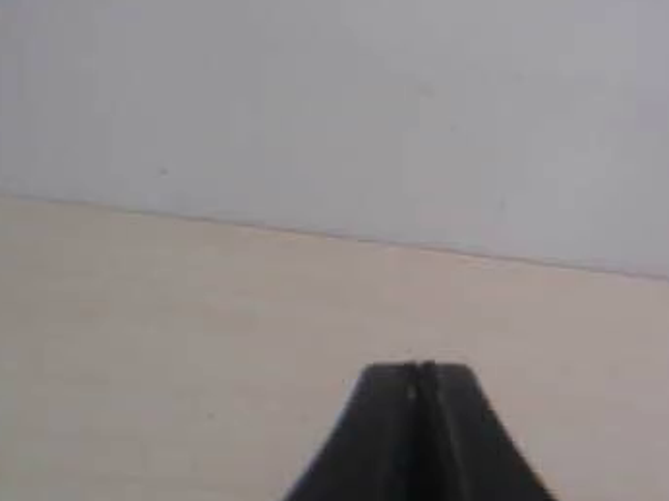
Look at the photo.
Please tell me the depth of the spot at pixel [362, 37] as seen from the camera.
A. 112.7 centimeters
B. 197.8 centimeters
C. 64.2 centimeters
C
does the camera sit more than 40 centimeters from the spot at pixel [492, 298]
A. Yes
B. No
A
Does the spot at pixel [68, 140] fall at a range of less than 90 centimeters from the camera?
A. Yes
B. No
A
